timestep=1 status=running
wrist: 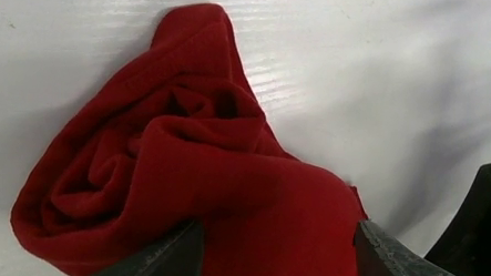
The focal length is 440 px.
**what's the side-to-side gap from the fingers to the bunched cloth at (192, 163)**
left: 2.7 centimetres

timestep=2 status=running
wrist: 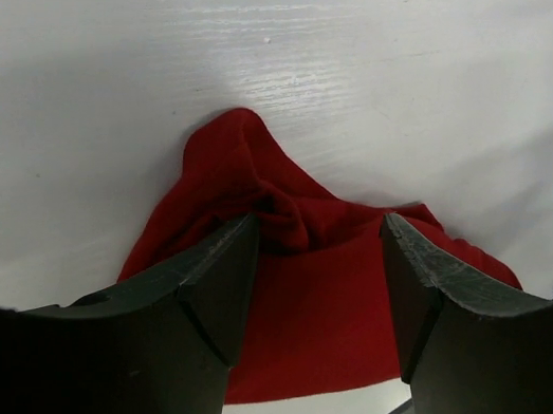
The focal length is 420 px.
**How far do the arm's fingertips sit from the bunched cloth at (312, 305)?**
about 4.6 centimetres

